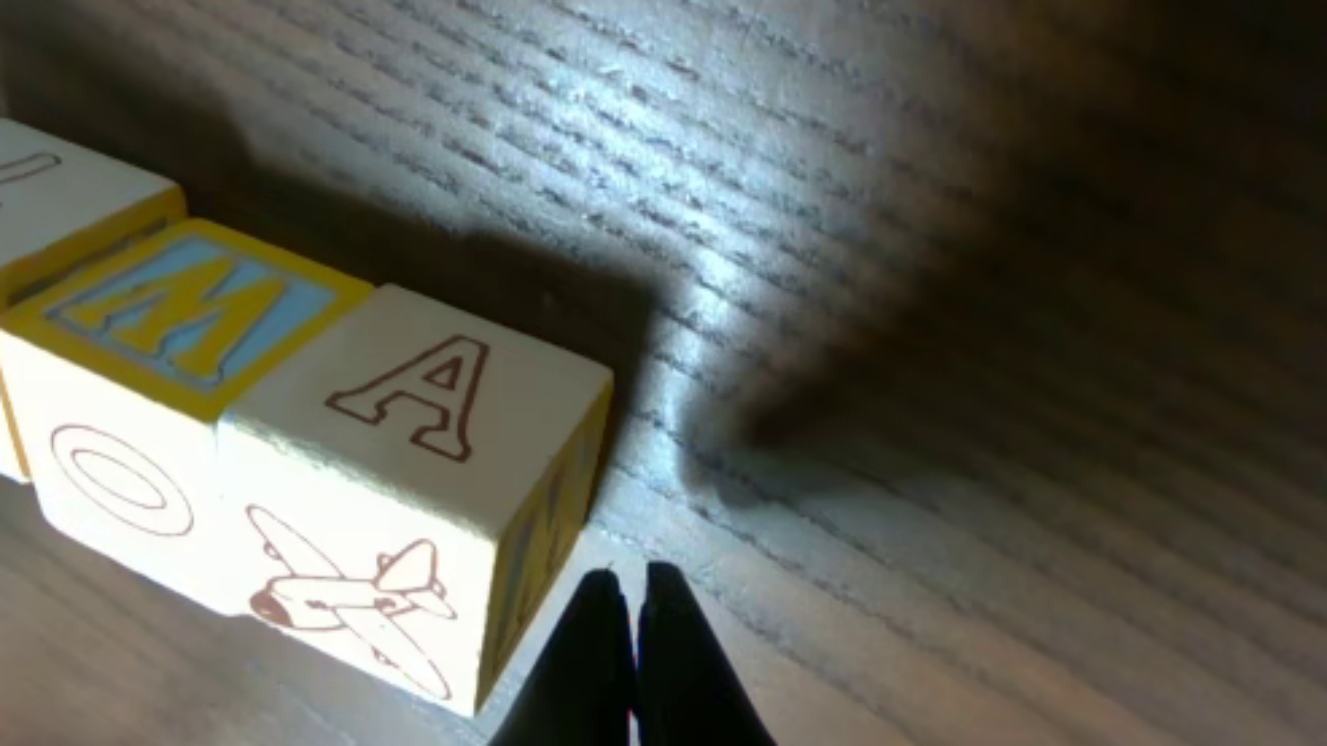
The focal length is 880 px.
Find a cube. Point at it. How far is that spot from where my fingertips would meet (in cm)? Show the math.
Where the fingertips would meet: pixel (617, 643), depth ≈ 9.5 cm
Cube: pixel (152, 337), depth ≈ 9.1 cm
Ahead = object depth - fingertip depth = 9.1 - 9.5 = -0.4 cm
Right of the fingertips ≈ -4.9 cm
Down from the fingertips ≈ -3.3 cm
Straight-line distance = √(ahead² + right² + down²) = √((-0.4)² + (-4.9)² + (-3.3)²) = 5.9 cm
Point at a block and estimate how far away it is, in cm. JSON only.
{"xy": [407, 443], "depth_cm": 8.3}
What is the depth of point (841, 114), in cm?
7.7
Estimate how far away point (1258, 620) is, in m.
0.086
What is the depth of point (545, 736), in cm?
6.1
